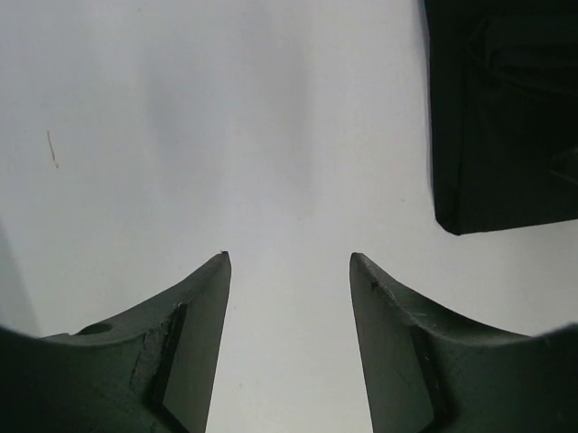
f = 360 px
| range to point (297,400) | 33.1 centimeters |
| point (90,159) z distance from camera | 25.9 centimeters |
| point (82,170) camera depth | 26.0 centimeters |
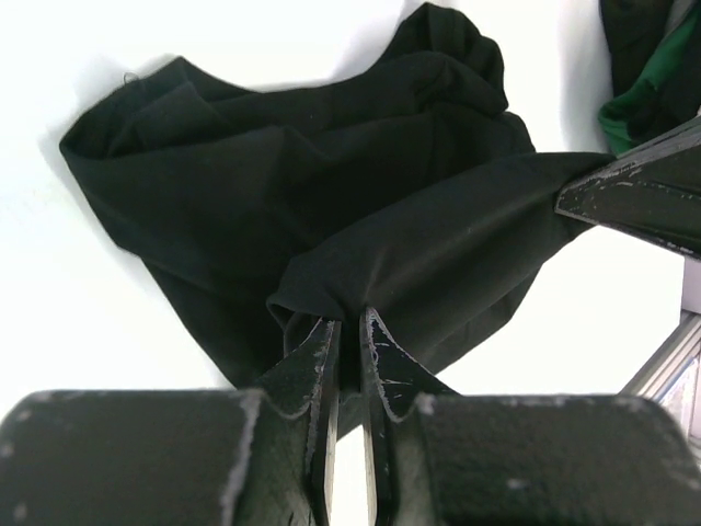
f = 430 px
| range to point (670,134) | 17.3 centimeters |
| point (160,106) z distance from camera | 16.6 centimeters |
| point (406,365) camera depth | 9.3 centimeters |
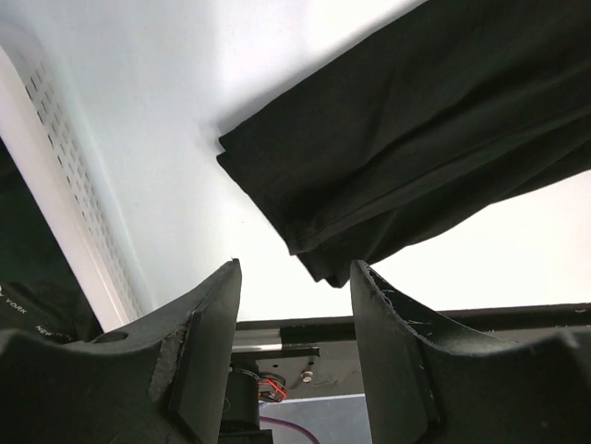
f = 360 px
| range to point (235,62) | 20.9 centimeters |
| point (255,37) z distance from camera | 20.2 centimeters |
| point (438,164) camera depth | 25.2 centimeters |
